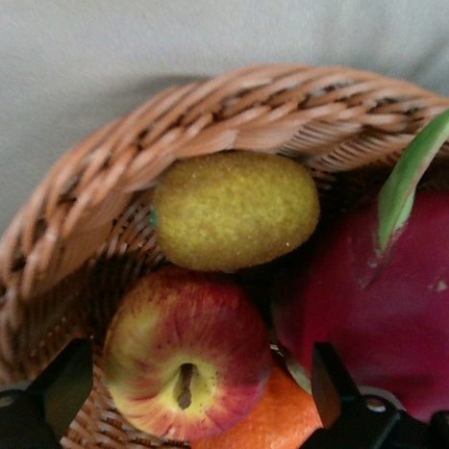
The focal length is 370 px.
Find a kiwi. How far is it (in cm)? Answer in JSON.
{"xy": [236, 208], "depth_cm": 12.8}
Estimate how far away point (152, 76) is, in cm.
16.6
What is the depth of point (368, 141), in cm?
15.1
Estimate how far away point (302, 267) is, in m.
0.168
